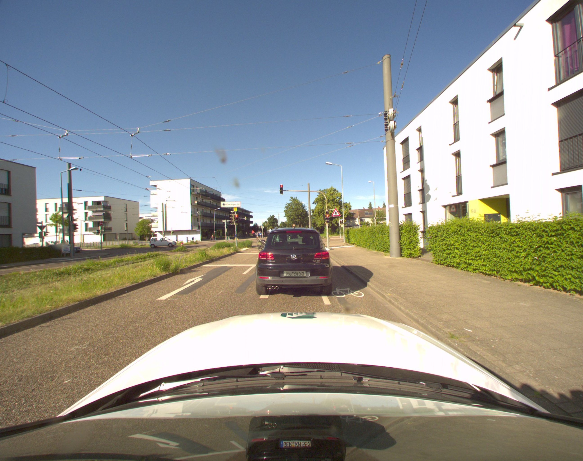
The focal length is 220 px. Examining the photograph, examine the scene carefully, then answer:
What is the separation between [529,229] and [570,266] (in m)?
0.94

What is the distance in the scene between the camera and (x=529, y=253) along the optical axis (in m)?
4.94

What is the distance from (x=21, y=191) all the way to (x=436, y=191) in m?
35.8

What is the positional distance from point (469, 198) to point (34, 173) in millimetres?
36997

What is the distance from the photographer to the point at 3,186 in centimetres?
1975

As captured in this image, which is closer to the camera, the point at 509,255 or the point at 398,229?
the point at 509,255

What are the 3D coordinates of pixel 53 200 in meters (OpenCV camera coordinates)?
(-66.37, -7.82, 59.76)

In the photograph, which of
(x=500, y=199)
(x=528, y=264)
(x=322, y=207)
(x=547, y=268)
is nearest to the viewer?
(x=547, y=268)

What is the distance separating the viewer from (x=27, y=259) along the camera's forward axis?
712 inches

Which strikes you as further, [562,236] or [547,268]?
[547,268]

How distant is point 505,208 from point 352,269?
852cm

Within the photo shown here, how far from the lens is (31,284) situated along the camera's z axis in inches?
311

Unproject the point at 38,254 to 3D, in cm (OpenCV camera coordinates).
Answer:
(-2245, 216, 1903)

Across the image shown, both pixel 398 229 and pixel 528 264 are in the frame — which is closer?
pixel 528 264

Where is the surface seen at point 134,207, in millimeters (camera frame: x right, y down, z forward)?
(-51385, -6955, 69601)

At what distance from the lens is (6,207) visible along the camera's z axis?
65.4ft

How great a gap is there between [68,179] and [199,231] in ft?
115

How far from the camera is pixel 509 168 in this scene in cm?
883

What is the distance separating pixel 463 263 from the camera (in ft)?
23.1

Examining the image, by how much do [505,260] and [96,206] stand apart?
7881cm

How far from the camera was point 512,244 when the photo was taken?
207 inches

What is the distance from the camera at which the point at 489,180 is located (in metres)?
9.71

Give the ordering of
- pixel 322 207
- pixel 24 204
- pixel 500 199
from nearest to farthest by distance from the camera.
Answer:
pixel 500 199 < pixel 24 204 < pixel 322 207
